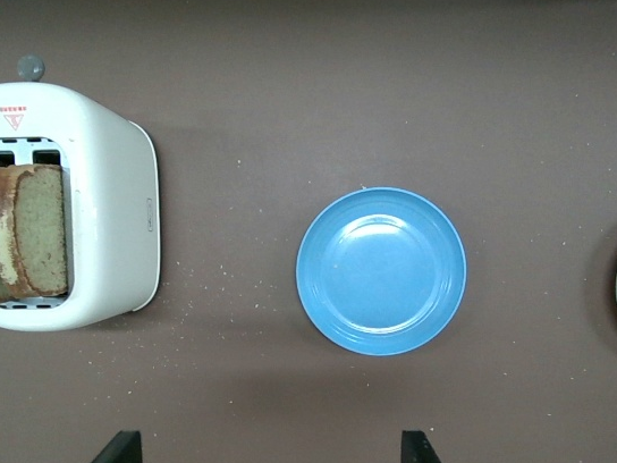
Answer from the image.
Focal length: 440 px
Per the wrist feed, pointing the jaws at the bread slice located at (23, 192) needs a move up.
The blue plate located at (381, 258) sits 39.1 cm from the gripper's fingertips.
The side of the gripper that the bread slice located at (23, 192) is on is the left.
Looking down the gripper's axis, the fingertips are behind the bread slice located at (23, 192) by 16.8 cm.
